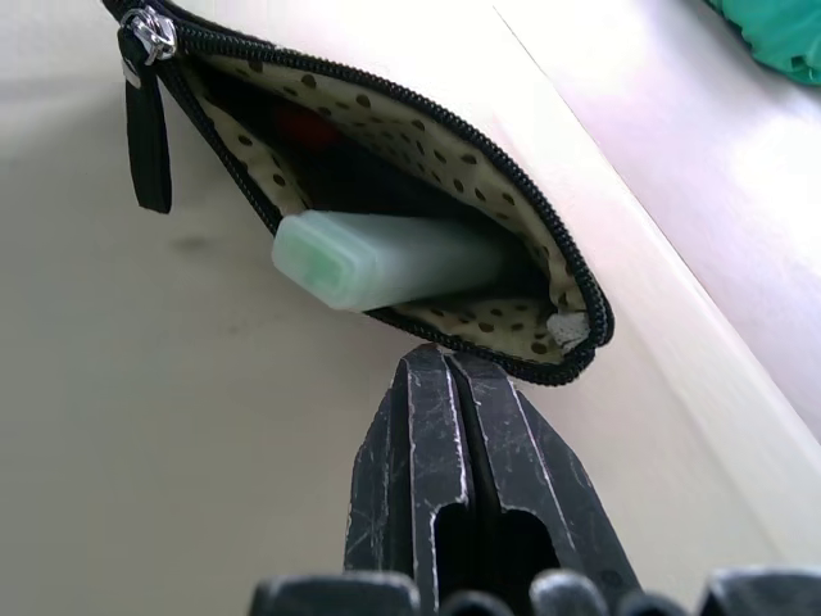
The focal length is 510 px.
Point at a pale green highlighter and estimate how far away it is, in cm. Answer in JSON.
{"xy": [385, 258], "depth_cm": 12.4}
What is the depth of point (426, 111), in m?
0.111
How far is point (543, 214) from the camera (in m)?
0.113
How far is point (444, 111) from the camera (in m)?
0.111
